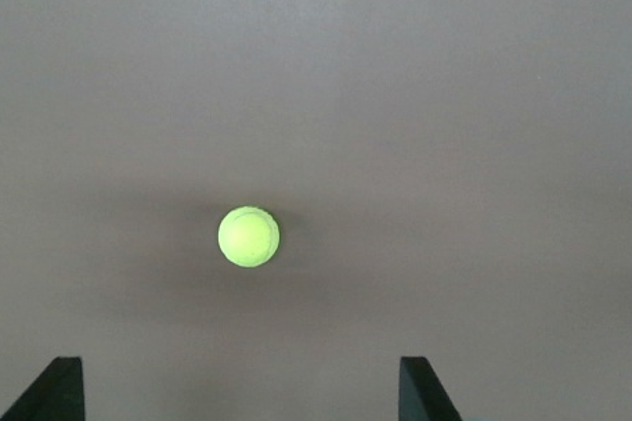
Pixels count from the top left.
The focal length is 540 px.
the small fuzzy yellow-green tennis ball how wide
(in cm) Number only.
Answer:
6.3
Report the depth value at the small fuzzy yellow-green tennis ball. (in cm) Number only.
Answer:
56.0
